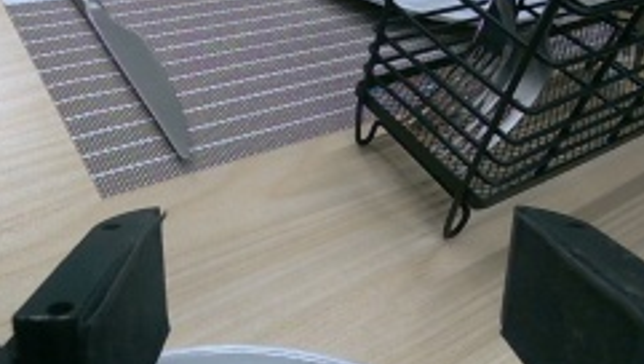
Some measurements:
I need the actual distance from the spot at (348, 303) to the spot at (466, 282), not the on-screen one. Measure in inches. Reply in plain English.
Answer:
The distance of the spot at (348, 303) from the spot at (466, 282) is about 2.0 in.
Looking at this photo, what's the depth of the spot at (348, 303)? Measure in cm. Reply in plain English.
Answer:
The camera sees the spot at (348, 303) at a depth of 21.3 cm.
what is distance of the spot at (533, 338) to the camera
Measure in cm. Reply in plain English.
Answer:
The spot at (533, 338) appears at a camera distance of 9.4 cm.
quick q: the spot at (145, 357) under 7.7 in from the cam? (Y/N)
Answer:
Y
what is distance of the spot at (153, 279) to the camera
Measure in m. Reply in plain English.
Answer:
Seen from the camera, the spot at (153, 279) lies at a depth of 0.093 m.
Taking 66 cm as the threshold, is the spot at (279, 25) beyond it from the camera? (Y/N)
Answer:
N
